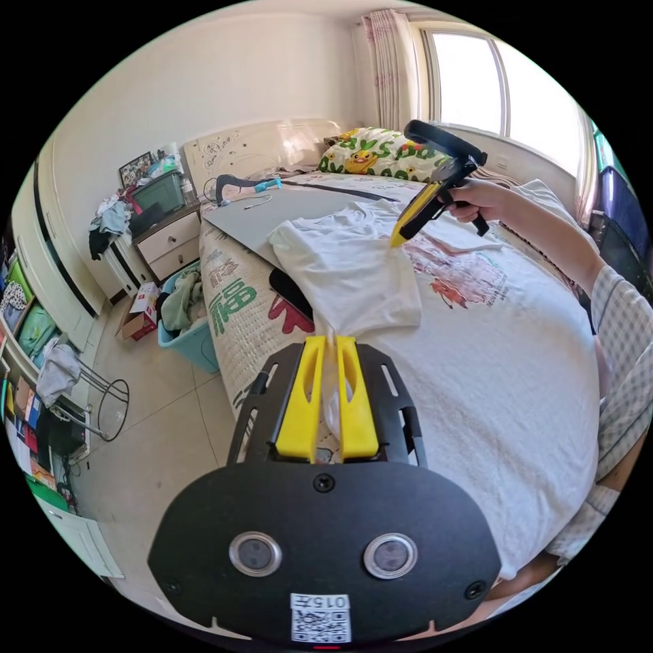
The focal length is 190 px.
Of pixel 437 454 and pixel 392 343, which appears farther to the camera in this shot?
pixel 392 343

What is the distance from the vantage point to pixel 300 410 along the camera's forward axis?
7.4 centimetres

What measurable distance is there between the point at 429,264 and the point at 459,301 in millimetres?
107

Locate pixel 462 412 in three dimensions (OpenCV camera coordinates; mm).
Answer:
(138, 83, 156)

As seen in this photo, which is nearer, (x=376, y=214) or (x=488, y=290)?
(x=488, y=290)

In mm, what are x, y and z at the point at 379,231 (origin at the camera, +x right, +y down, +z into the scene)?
(125, -246, 421)

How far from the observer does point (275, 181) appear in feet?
3.63

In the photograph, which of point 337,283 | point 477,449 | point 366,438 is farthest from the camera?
point 337,283

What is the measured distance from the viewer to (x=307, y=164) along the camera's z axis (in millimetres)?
1774

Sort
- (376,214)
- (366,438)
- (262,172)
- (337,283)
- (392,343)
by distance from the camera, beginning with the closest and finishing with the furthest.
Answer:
1. (366,438)
2. (392,343)
3. (337,283)
4. (376,214)
5. (262,172)

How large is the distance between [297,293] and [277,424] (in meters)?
0.26

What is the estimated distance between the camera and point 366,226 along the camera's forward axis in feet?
1.46

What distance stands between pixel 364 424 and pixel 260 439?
0.132ft

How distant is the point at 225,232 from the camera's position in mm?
583

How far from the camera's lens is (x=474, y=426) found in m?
0.14

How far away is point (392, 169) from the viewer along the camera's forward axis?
1.12m

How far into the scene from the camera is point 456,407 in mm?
161

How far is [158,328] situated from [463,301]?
1041 millimetres

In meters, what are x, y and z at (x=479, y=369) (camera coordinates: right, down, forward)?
(0.181, 0.044, 0.182)

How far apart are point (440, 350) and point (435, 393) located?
0.186ft

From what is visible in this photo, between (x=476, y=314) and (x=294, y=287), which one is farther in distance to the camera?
(x=294, y=287)

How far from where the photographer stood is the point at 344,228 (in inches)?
17.25
